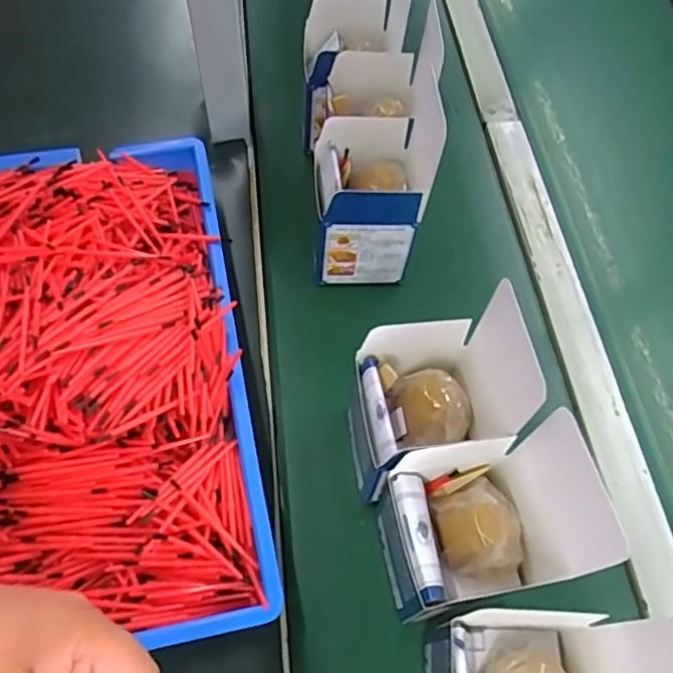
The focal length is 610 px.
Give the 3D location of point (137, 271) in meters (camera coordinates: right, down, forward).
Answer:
(-0.153, -0.050, 0.471)

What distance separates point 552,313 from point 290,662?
363 mm

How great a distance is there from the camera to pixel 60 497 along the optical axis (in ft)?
1.36

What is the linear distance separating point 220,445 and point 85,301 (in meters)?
0.14

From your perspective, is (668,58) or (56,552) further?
(668,58)

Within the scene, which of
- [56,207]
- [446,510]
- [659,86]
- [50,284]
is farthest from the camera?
[659,86]

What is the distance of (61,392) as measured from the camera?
0.41 m

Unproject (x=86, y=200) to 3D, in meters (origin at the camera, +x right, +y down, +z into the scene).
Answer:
(-0.208, -0.113, 0.511)

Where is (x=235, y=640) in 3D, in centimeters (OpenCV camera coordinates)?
(-6.9, 20.7, 42.0)

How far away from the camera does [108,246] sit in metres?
0.48

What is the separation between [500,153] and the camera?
0.66 meters

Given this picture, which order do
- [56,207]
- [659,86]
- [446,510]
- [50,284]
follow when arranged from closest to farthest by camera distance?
1. [446,510]
2. [50,284]
3. [56,207]
4. [659,86]

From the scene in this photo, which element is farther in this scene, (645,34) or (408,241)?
(645,34)

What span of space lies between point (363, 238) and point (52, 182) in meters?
0.27

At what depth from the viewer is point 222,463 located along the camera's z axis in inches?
17.29

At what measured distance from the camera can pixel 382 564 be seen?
442 mm

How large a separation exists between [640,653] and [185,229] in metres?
0.44

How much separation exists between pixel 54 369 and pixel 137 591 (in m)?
0.16

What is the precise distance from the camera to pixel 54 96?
115.3cm

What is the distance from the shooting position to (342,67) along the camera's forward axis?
558mm

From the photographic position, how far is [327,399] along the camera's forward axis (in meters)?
0.58

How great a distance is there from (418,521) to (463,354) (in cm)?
13.0
